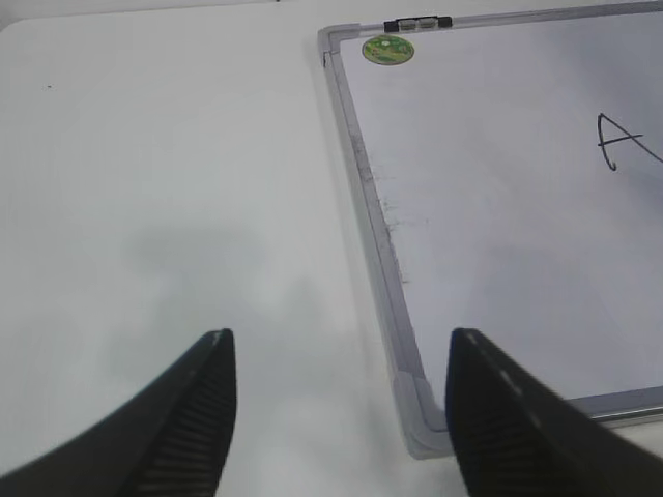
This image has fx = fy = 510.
(1) Please tell me whether the spot at pixel [66, 59] or the spot at pixel [402, 338] is farther from the camera.
Solution: The spot at pixel [66, 59].
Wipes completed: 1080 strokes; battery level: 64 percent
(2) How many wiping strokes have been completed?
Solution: 1080 strokes
(3) How far is the spot at pixel [347, 312] from where the picture was taken?
Solution: 0.356 m.
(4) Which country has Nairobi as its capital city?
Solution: Kenya
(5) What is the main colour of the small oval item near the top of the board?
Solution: Green
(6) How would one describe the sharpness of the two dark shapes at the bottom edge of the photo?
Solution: Blurred and out of focus
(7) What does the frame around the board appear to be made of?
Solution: The frame appears to be made of grey plastic or metal.
(8) What's the camera depth reading for the board at [497, 207]?
Solution: 0.402 m.
(9) the depth at the spot at pixel [24, 278]?
Solution: 0.376 m.
